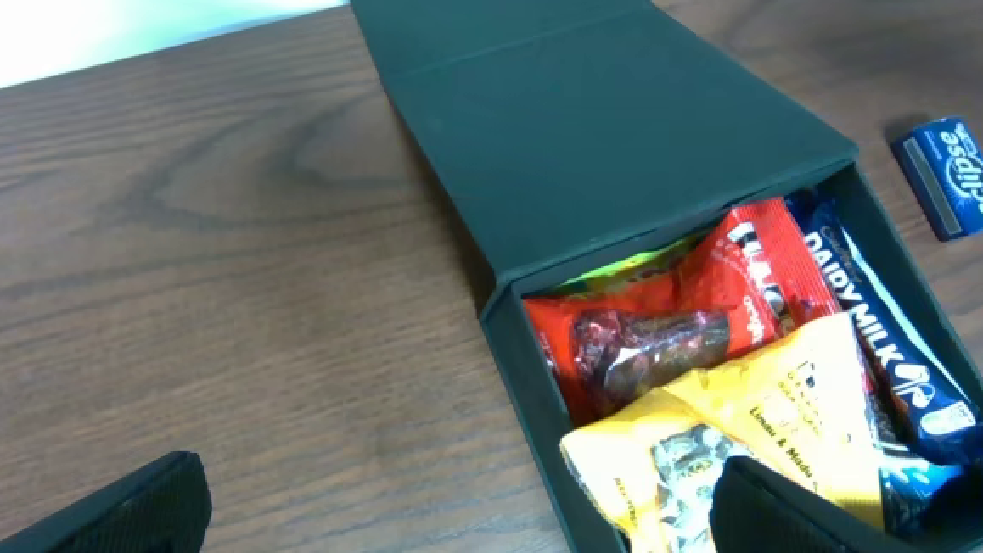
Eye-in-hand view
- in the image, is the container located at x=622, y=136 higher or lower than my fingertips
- higher
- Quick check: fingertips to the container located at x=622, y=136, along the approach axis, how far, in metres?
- 0.233m
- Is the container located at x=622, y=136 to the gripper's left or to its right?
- right
